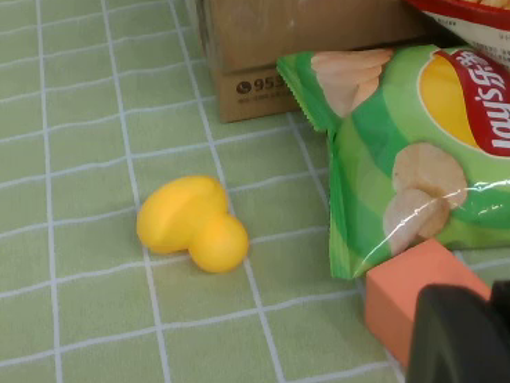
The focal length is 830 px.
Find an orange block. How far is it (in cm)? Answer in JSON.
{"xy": [394, 282], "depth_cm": 34.7}
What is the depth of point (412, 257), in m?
0.354
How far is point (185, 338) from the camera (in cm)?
38.3
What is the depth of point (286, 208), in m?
0.433
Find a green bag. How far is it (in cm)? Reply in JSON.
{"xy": [449, 151], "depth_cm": 36.4}
